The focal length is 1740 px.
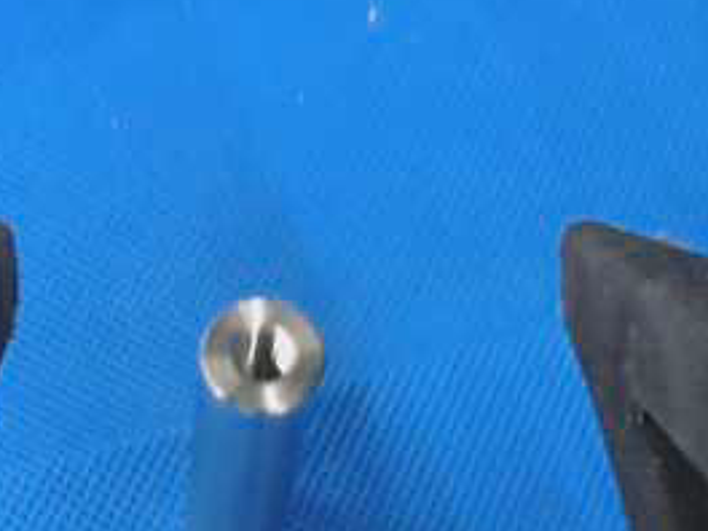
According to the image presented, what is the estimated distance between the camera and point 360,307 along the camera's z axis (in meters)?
0.218

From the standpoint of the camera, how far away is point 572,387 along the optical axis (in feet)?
0.705

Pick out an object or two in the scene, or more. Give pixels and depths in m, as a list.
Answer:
- shaft (248, 443): 0.171 m

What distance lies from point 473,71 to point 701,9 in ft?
0.117

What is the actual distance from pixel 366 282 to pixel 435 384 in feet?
0.053

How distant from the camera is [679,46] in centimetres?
24.4

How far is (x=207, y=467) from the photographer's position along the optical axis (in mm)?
179

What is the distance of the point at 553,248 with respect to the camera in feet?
0.737

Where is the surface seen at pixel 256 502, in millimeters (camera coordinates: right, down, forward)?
(-10, 25, 183)

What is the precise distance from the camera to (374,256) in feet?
0.726

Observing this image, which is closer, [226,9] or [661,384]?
[661,384]

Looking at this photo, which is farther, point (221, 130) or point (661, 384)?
point (221, 130)

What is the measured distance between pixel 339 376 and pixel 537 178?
40 mm

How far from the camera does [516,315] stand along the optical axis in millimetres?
219

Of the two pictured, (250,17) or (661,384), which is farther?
(250,17)

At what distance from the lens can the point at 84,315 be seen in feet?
0.699

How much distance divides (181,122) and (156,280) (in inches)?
0.95

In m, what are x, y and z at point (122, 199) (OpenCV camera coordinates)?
(-0.030, -0.008, 0.222)
